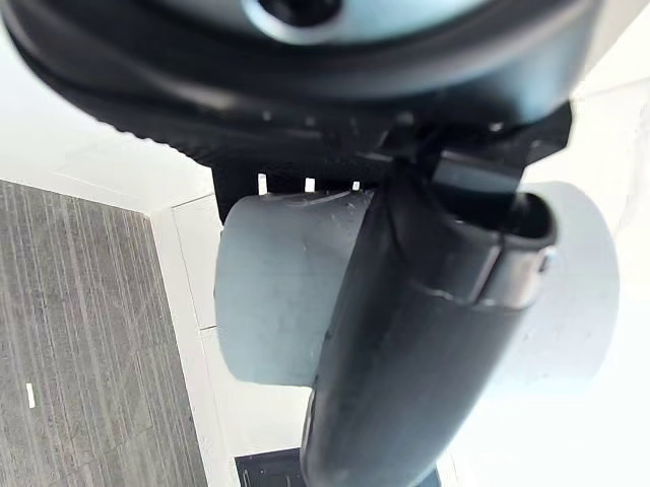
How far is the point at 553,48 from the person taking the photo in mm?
44

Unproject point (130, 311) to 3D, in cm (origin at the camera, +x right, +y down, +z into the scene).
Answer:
(-56.4, 15.4, 84.8)

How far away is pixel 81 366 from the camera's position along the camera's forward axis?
2.276ft

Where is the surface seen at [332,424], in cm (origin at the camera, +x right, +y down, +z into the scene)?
(-0.1, 4.1, 7.5)

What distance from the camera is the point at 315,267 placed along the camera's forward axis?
0.092 metres

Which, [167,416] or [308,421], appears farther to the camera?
[167,416]

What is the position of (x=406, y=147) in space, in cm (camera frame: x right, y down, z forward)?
(1.3, -2.1, 5.9)

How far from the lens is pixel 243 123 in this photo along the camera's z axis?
5.3 cm

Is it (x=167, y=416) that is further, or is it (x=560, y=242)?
(x=167, y=416)

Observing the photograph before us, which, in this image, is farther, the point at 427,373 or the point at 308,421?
the point at 308,421

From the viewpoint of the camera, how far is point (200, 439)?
0.951 meters

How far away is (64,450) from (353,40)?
90.2 cm

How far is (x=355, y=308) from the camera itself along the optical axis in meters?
0.067

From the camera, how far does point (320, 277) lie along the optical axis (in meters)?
0.092

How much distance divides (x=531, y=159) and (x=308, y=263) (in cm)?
6.1

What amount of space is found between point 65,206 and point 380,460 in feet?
3.207

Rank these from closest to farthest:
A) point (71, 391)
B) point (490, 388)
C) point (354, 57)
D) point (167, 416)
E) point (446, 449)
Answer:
1. point (354, 57)
2. point (446, 449)
3. point (490, 388)
4. point (71, 391)
5. point (167, 416)

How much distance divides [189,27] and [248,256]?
61mm

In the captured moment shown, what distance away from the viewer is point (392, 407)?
0.065 m

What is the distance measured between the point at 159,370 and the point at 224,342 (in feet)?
3.171

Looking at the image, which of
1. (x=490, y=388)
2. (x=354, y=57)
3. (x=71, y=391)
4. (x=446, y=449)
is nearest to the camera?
(x=354, y=57)

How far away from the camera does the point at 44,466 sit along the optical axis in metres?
0.576

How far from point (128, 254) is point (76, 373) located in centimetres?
34.2
